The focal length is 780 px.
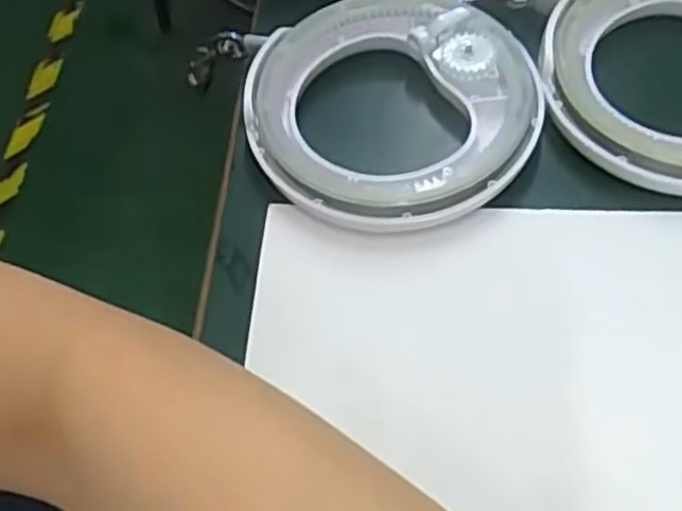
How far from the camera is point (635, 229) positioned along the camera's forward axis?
0.33 m

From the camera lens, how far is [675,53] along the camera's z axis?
38.7 centimetres

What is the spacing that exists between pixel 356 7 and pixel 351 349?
17.1 centimetres

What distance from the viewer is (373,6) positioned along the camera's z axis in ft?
1.27

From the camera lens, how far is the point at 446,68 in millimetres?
365

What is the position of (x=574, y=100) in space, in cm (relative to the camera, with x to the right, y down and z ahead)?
(10.4, -6.9, 35.0)

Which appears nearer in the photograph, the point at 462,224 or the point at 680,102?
the point at 462,224

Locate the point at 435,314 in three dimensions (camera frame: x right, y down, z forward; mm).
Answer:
(40, 25, 330)

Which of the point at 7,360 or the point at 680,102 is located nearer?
the point at 7,360

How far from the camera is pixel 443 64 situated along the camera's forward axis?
14.41 inches

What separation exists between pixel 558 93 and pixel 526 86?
16 millimetres

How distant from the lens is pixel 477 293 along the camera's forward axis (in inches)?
13.06

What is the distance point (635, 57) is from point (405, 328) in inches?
7.44

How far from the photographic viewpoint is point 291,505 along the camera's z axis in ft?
0.65

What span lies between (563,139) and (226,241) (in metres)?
0.16

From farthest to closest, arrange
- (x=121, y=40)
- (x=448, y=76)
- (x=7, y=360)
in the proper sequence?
(x=121, y=40), (x=448, y=76), (x=7, y=360)

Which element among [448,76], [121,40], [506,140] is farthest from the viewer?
[121,40]

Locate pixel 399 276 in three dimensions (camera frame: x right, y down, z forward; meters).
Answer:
(0.025, 0.009, 0.334)

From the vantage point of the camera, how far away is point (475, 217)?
339 mm

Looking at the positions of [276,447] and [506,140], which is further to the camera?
[506,140]

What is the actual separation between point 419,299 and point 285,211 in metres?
0.07

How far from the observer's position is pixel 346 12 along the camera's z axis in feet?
1.26
